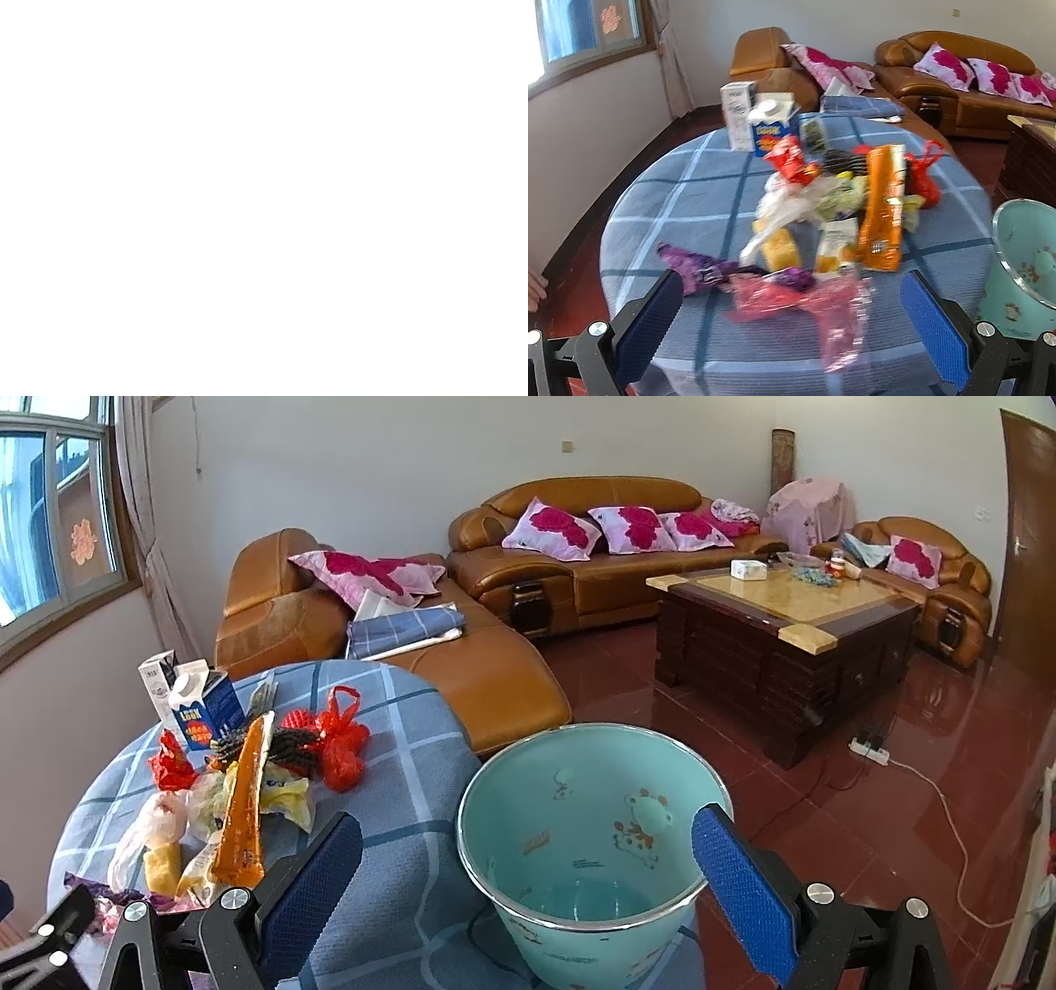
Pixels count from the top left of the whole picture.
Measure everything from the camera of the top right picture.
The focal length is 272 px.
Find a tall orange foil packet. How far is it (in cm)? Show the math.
Position in the image: (881, 212)
Endpoints: (865, 206), (903, 208)
Size in the image = sqrt((903 - 865)**2 + (208 - 206)**2) = 38 px
Real size ~ 4.0 cm
Distance from the camera = focal length * real size / size in the image = 272 * 4.0 / 38 = 28.6 cm
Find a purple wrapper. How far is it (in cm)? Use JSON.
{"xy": [698, 268], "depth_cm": 23.6}
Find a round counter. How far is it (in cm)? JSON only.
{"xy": [720, 216], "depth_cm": 36.2}
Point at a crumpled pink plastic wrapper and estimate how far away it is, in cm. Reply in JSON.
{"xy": [809, 304], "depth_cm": 19.1}
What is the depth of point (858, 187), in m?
0.30
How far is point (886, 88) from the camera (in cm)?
190.7
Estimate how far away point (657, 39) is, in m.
1.96
